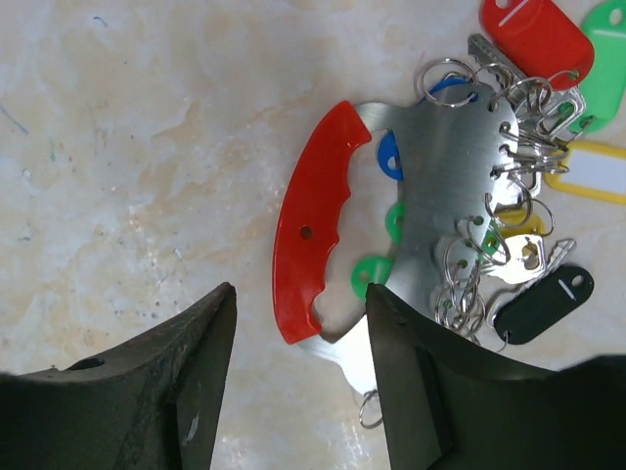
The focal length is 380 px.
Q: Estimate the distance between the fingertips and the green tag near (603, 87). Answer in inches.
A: Approx. 5.7 inches
